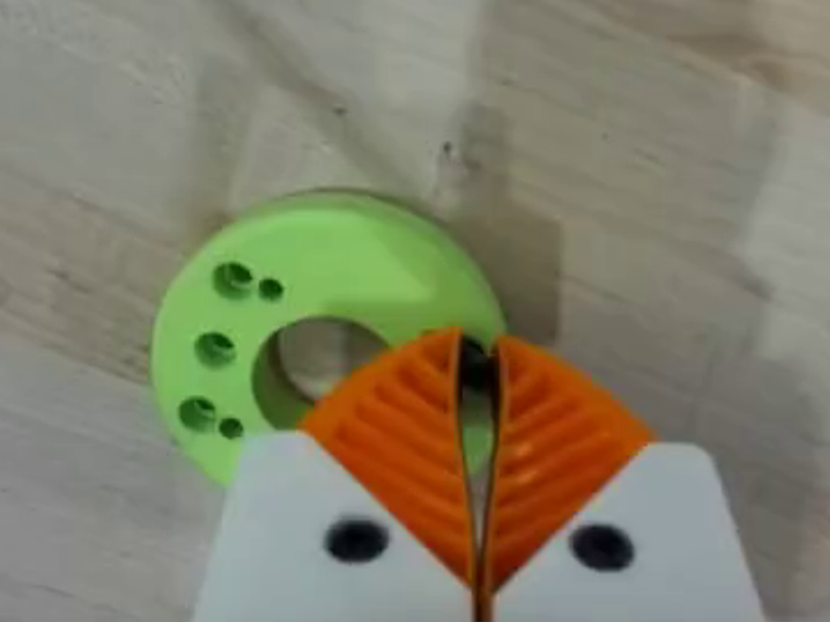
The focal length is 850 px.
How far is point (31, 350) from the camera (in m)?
0.229
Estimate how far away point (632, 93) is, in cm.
19.7
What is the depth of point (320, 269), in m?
0.195
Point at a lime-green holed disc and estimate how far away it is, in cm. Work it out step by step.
Location: (260, 329)
Edge pixels: (153, 393), (448, 234)
Apparent size = √((448 - 153)² + (393 - 234)²) = 335 px
True size ≈ 8.3 cm
Distance from the camera = focal length · true size / apparent size = 850 · 8.3 / 335 = 21.1 cm
